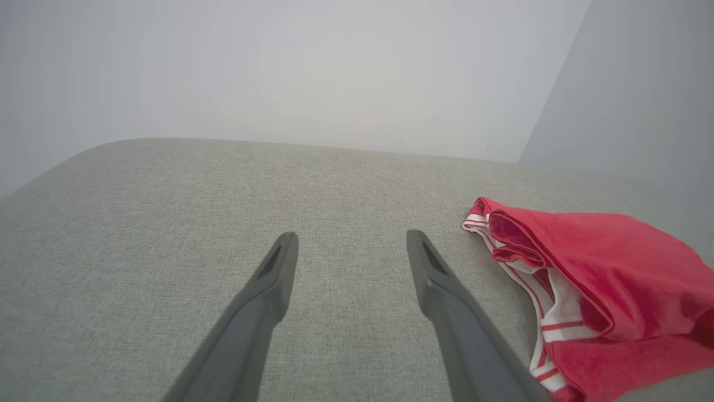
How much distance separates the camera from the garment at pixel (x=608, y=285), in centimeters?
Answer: ~18 cm
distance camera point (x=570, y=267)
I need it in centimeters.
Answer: ~19 cm
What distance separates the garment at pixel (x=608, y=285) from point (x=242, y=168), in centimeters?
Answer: ~38 cm
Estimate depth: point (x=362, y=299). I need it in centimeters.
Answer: ~21 cm
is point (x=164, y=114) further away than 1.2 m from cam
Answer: no
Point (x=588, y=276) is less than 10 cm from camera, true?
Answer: no
